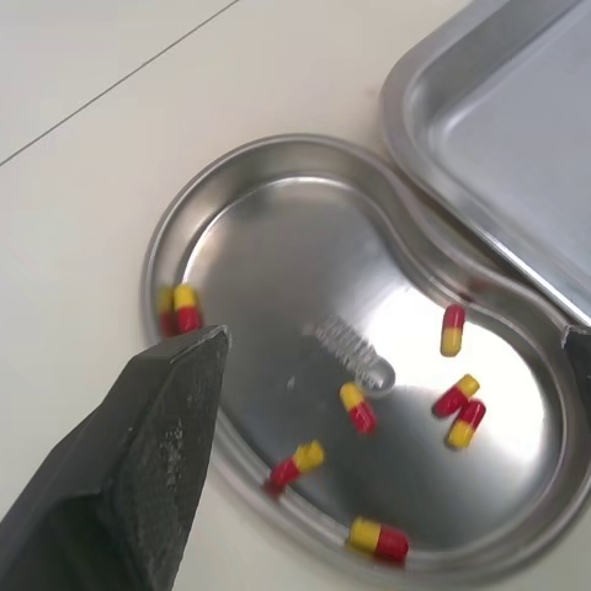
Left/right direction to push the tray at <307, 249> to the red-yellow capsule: right.
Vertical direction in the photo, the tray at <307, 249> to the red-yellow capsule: down.
